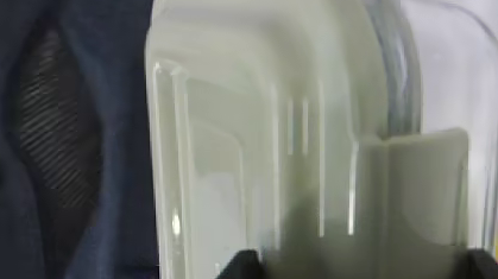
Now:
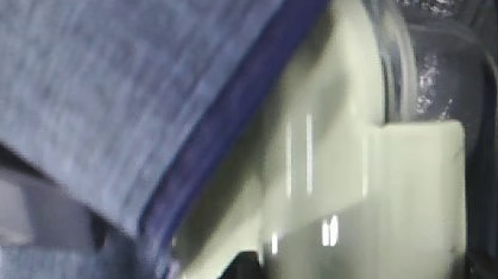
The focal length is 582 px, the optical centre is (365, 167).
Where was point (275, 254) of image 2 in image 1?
moved
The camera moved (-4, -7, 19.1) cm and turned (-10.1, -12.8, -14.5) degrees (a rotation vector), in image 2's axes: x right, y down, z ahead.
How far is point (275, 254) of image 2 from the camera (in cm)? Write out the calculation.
Same point in image 1: it moved, so can't triangulate
Depth by eye ≈ 10.1 cm
